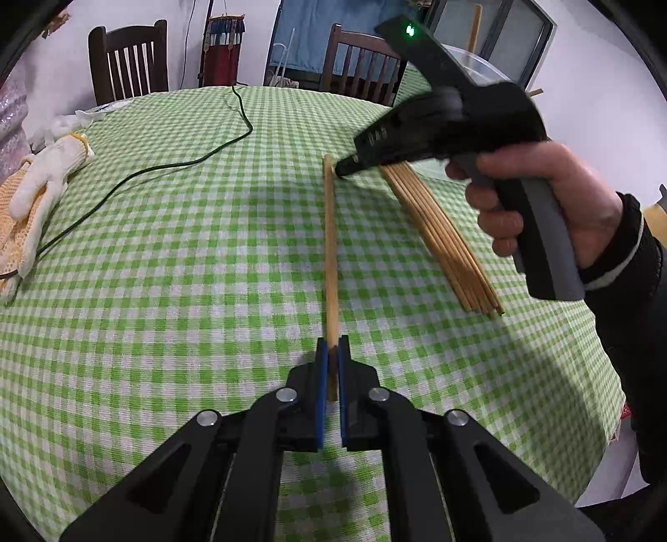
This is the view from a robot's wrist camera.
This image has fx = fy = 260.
Given the point at 336,137 and the lone chopstick near 330,250, return the one farther from the camera.
The point at 336,137 is more distant.
What depth does the camera see the point at 396,244 at?
It's 19.7cm away.
Can you tell how far the point at 407,92 is from the camera?
Around 27.3cm.
How far does the point at 465,403 lie from the point of view of this shot?
Depth: 12.9cm.
